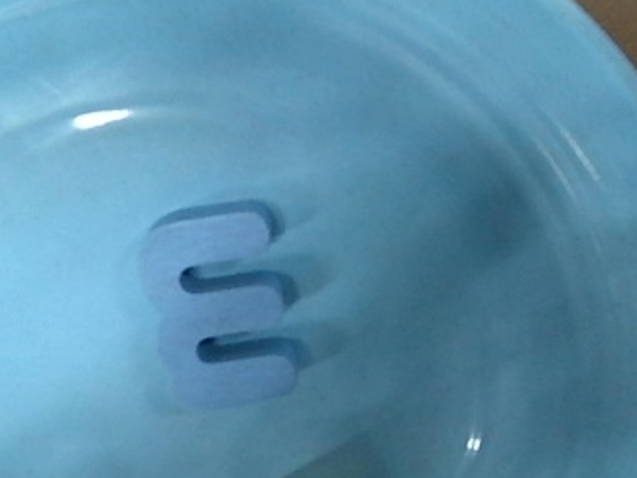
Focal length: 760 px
Any blue plate in view? Reply YES or NO. Answer: YES.
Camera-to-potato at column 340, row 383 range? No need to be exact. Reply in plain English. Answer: I don't see any potato in this image.
Depth estimate for the surface at column 463, row 343, please. No need to be exact. Reply in plain English. Answer: The depth is 143 mm.
